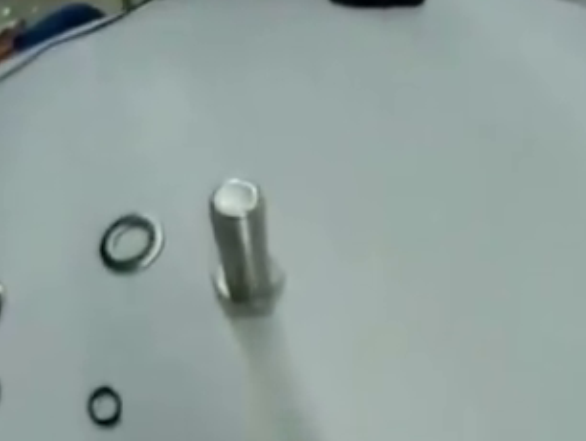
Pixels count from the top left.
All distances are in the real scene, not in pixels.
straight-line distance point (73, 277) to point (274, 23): 28.8 centimeters
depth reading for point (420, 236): 21.3 centimeters
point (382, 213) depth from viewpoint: 22.1 centimeters
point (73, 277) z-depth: 19.4 centimeters
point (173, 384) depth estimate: 16.2 centimeters
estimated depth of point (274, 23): 35.9 centimeters
